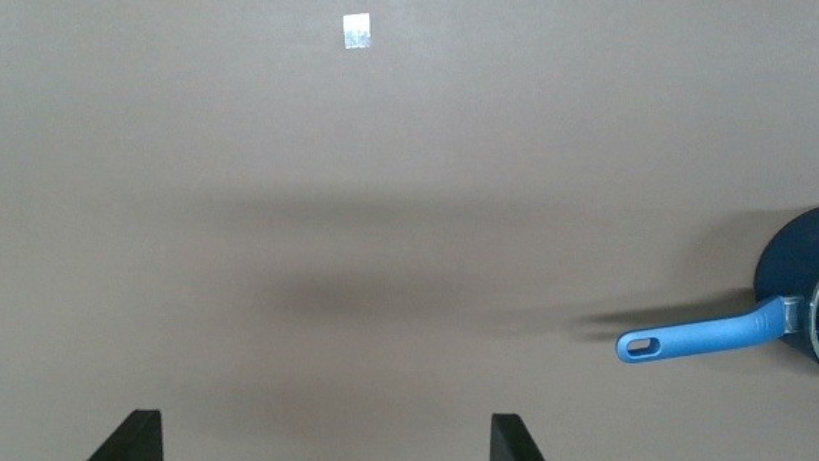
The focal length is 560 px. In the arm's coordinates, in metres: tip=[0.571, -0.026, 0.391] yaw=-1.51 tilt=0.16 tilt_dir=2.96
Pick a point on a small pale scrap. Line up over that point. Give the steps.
Small pale scrap: at (357, 30)
Spot straight below the gripper: (367, 180)
Offset right in the image ≈ -0.007 m
Offset up in the image ≈ 0.142 m
Image right, in the arm's axes = (cos(yaw), sin(yaw)) = (cos(-1.51), sin(-1.51)) = (0.061, -0.998)
Image up, in the arm's axes = (-sin(yaw), cos(yaw)) = (0.998, 0.061)
Move = offset right · image right + offset up · image up = -0.007 · (0.061, -0.998) + 0.142 · (0.998, 0.061) = (0.141, 0.016) m
New position = tip + move = (0.571, -0.026) + (0.141, 0.016) = (0.712, -0.010) m
Length of the move = √(0.141² + 0.016²) = 0.142 m
Already lined up (within 0.02 m)? 0.142 ≥ 0.02, so no
